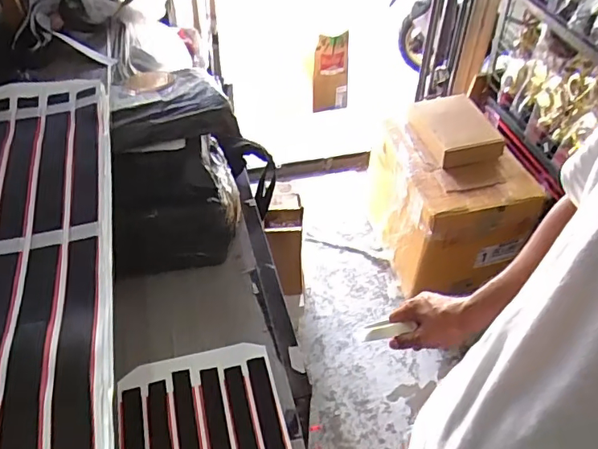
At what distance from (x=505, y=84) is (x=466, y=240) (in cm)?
56.2

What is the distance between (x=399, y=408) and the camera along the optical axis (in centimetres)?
154.8

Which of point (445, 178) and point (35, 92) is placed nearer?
point (35, 92)

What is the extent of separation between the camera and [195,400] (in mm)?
712

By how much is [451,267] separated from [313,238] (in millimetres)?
572

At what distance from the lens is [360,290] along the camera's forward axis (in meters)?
1.838

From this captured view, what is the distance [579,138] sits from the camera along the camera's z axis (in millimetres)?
1477

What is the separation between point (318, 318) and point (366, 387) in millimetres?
285

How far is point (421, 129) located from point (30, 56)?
123.7 centimetres

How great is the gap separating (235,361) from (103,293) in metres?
0.340

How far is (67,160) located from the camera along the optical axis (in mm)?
626

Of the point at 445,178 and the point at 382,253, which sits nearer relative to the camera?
the point at 445,178

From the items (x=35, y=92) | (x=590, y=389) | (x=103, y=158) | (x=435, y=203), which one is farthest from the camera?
(x=435, y=203)

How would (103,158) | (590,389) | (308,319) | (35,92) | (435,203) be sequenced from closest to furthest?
(590,389)
(103,158)
(35,92)
(435,203)
(308,319)

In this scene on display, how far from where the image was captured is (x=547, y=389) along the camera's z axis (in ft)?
1.021

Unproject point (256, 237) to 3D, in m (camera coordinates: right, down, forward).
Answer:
(-0.075, 0.024, 0.932)

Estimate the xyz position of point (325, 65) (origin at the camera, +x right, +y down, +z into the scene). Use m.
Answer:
(0.144, -0.847, 2.780)

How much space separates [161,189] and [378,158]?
152.1 cm

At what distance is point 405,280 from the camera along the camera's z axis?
1787 millimetres

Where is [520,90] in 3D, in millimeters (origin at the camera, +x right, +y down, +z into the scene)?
(713, -431, 1678)

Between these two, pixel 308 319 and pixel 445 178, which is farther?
pixel 308 319

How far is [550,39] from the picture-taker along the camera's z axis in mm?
1696

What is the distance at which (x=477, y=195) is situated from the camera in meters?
1.525
